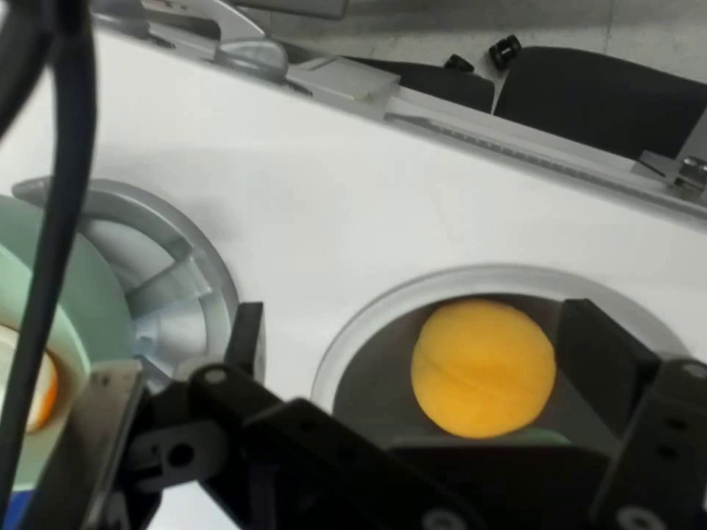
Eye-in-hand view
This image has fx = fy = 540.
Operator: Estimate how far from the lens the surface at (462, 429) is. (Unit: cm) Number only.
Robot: 25.5
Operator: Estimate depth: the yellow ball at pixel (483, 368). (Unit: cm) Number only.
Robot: 24.5
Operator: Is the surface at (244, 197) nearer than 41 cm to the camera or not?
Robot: yes
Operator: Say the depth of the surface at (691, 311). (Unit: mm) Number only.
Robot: 215
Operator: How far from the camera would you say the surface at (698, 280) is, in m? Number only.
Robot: 0.211
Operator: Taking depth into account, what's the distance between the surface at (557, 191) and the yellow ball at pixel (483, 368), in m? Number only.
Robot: 0.085
